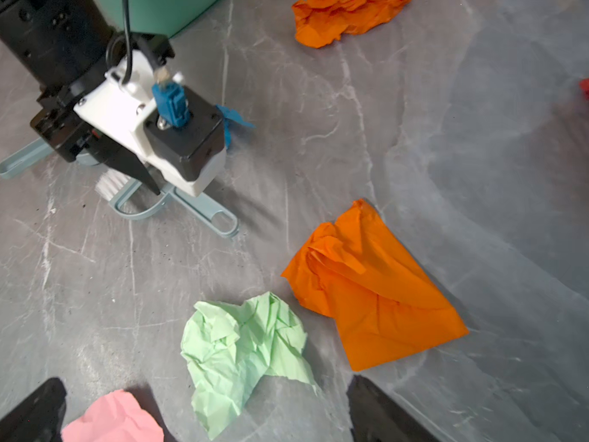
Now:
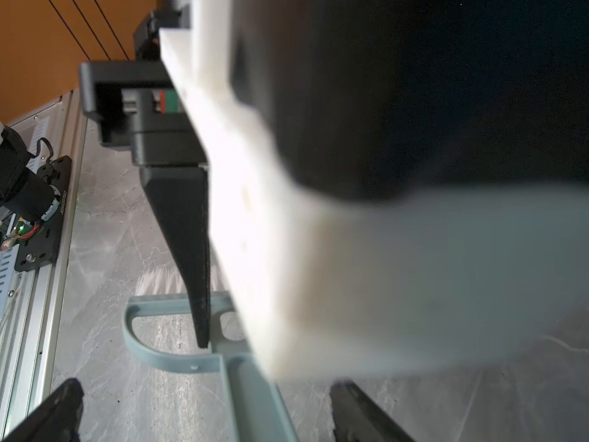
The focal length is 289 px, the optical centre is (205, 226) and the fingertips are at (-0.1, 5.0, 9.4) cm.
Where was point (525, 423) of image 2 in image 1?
[317, 195]
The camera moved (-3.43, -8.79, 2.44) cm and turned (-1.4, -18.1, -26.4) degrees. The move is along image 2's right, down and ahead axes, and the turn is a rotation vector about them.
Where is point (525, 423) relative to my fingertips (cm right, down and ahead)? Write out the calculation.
In image 1: (317, 195)
Lens distortion: small, but non-square pixels can throw off triangulation
Estimated depth ≈ 18.9 cm
Right of the camera ≈ 20.9 cm
Down from the camera ≈ 12.1 cm
Offset = (right, down, depth) - fingertips = (20.9, 12.1, 18.9) - (-0.1, 5.0, 9.4) = (21.0, 7.1, 9.5) cm
Would the fingertips close on that exact spot? no
